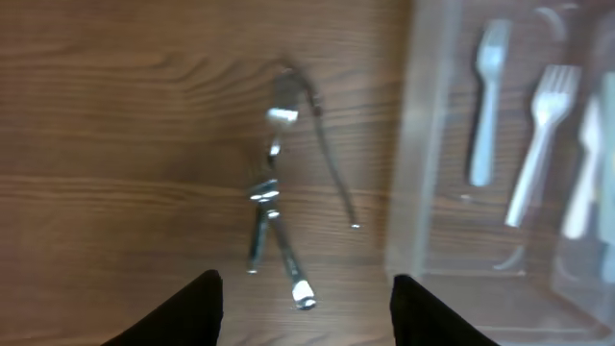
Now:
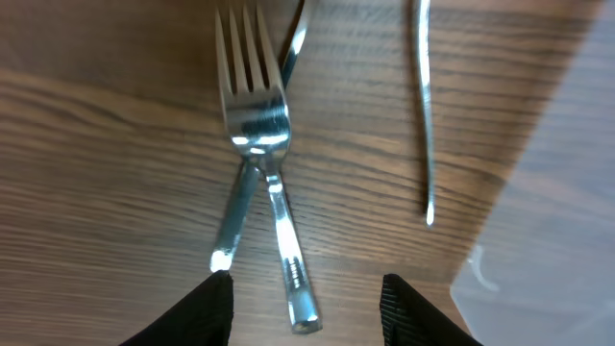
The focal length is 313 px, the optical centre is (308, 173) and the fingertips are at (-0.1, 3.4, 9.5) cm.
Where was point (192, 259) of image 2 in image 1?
[237, 266]
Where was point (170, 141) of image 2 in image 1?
[223, 202]
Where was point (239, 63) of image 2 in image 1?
[255, 164]
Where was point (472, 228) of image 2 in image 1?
[383, 227]
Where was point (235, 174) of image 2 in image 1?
[255, 214]
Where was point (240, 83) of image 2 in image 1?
[256, 171]
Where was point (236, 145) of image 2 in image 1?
[254, 199]
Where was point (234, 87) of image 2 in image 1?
[253, 173]
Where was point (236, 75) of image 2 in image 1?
[254, 168]
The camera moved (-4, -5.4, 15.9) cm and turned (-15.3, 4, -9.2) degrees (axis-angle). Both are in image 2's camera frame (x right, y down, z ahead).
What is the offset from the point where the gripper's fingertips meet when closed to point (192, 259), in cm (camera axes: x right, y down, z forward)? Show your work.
Match in image 1: (237, 266)
Lens distortion: small
With the camera's turn undone = (237, 266) rotated by (15.3, -4, 9.2) degrees = (210, 167)
Parallax in y = 167 - 259 = -92 px
Pixels from centre = 167 - 173 = -6 px
Depth = (focal length · move down - pixels from centre · move ahead) / parallax = (313 · (-5.4) - (-6) · 15.9) / (-92) = (-1690.2 - (-95.4)) / (-92) = -1594.8 / (-92) = 17.3 cm
Right of the camera = (x - centre x) · depth / focal length = (192 - 308) · 17.3 / 313 = -6.4 cm
Down from the camera = (y - centre y) · depth / focal length = (259 - 173) · 17.3 / 313 = 4.8 cm
From the fingertips = (right, down, depth) - fingertips = (-6.4, 4.8, 17.3) - (-0.1, 3.4, 9.5) = (-6.3, 1.4, 7.8) cm
Would the fingertips close on that exact spot? no
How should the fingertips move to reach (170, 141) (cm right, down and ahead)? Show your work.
Match in image 1: (223, 202)
Lens distortion: small
With the camera's turn undone = (223, 202) rotated by (15.3, -4, 9.2) degrees = (200, 101)
Parallax in y = 101 - 141 = -40 px
Pixels from centre = 101 - 173 = -72 px
Depth = (focal length · move down - pixels from centre · move ahead) / parallax = (313 · (-5.4) - (-72) · 15.9) / (-40) = (-1690.2 - (-1144.8)) / (-40) = -545.4 / (-40) = 13.6 cm
Right of the camera = (x - centre x) · depth / focal length = (170 - 308) · 13.6 / 313 = -6.0 cm
Down from the camera = (y - centre y) · depth / focal length = (141 - 173) · 13.6 / 313 = -1.4 cm
From the fingertips = (right, down, depth) - fingertips = (-6.0, -1.4, 13.6) - (-0.1, 3.4, 9.5) = (-5.9, -4.8, 4.1) cm
Would the fingertips close on that exact spot? no
